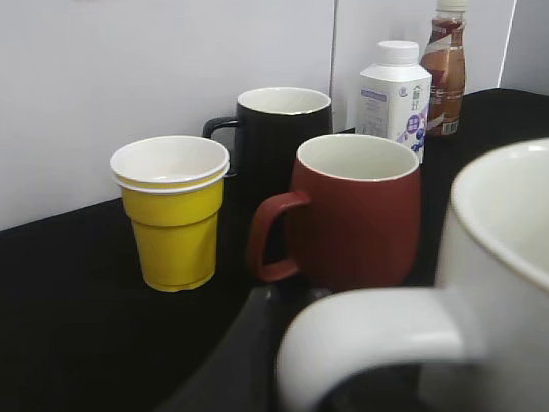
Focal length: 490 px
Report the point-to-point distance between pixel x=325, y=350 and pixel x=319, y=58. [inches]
20.2
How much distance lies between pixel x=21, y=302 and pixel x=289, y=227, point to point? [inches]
6.7
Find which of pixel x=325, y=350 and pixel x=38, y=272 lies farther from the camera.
pixel x=38, y=272
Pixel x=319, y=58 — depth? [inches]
21.8
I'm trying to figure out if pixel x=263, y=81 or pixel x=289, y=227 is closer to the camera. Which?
pixel x=289, y=227
